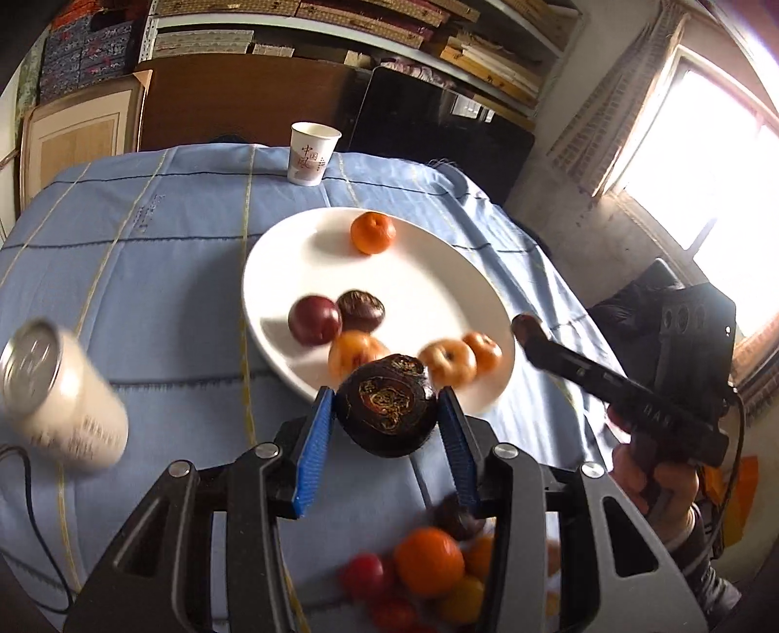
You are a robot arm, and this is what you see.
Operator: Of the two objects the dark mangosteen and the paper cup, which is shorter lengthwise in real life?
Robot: dark mangosteen
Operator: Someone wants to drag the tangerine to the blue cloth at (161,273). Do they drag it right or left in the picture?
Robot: left
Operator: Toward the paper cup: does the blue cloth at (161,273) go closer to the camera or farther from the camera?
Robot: farther
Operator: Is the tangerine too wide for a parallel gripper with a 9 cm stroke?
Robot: Nope
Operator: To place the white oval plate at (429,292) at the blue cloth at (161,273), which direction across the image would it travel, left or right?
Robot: left
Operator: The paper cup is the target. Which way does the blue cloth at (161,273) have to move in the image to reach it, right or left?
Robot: right
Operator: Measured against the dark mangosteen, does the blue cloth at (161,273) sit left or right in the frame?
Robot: left
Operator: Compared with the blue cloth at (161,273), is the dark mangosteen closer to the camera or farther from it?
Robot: closer
